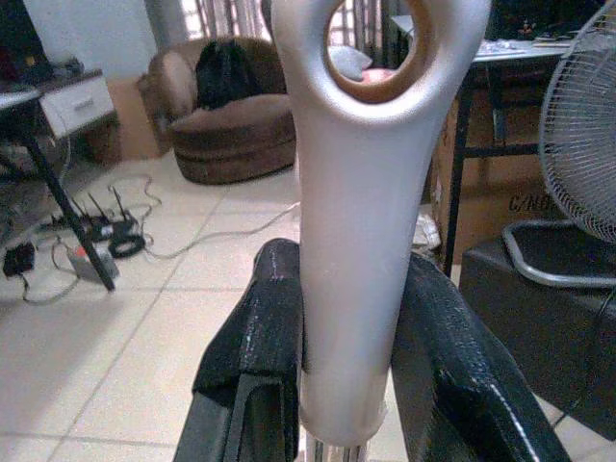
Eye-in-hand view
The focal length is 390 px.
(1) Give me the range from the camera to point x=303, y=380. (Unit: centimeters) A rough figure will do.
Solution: Roughly 9 cm from the viewpoint.
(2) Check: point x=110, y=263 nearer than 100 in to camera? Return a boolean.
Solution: True
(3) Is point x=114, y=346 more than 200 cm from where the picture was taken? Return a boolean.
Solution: False
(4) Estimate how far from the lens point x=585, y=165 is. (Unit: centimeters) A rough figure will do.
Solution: 70 cm, roughly.
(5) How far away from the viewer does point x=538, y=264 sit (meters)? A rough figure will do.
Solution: Close to 0.82 m.
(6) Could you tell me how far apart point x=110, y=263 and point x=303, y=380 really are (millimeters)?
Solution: My estimate is 1532 mm.
